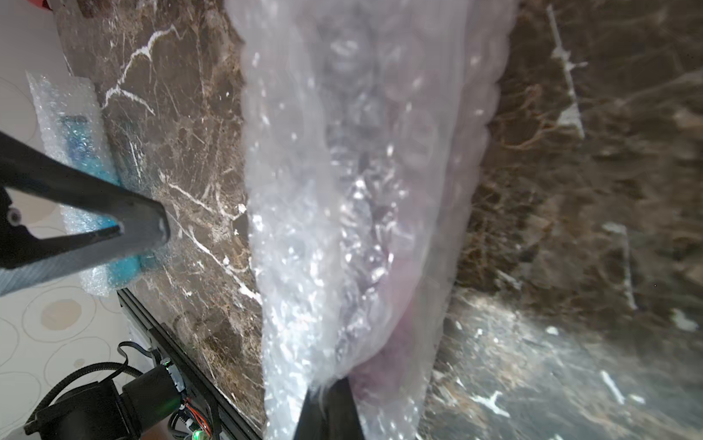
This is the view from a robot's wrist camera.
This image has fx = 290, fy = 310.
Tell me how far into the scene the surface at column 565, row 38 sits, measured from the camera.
Estimated at 8.5 cm.
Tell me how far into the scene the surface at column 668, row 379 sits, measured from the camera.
Estimated at 8.8 cm.
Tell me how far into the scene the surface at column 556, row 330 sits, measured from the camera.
Estimated at 10.2 cm.
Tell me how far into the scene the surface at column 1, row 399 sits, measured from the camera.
Estimated at 44.9 cm.
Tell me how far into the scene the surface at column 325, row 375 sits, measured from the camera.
Estimated at 8.2 cm.
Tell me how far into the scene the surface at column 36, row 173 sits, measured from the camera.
Estimated at 8.2 cm.
